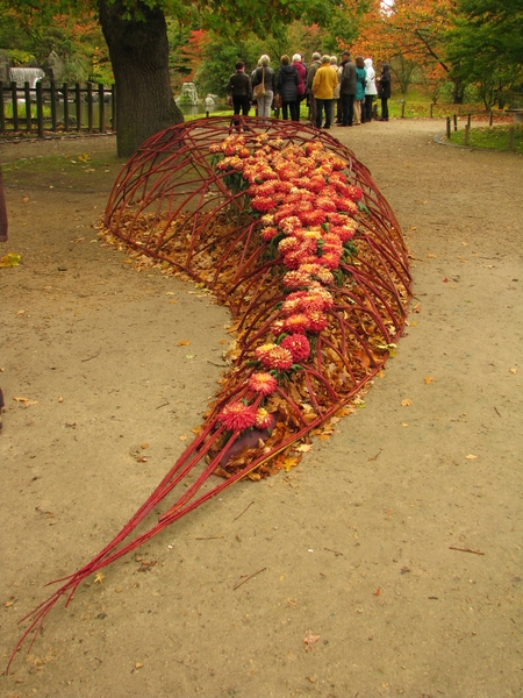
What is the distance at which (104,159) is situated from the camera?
13.0m

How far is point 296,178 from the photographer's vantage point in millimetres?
6742

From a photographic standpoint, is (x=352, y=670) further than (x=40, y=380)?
No

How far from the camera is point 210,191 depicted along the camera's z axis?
33.8 feet

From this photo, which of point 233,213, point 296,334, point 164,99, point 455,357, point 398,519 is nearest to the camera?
point 398,519

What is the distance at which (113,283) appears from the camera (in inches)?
263

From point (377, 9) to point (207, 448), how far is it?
109ft

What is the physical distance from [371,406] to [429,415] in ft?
1.09

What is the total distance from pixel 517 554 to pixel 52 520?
1975mm

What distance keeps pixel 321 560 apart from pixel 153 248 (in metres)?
5.22

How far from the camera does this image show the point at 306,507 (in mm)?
3330

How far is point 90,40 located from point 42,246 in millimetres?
28807

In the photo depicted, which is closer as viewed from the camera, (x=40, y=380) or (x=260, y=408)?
(x=260, y=408)

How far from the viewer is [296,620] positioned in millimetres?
2688

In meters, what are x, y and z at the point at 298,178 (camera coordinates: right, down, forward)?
(0.33, -1.54, 6.73)

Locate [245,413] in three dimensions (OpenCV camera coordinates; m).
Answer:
(-0.08, 0.31, 3.61)

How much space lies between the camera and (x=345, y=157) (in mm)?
7656

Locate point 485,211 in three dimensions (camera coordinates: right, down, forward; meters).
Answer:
(2.80, -1.72, 9.34)

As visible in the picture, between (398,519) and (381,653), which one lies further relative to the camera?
(398,519)

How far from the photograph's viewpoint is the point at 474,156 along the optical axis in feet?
45.4

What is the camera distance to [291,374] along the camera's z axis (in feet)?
13.4

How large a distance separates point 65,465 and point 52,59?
32442mm

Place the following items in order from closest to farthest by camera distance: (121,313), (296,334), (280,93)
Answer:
(296,334), (121,313), (280,93)
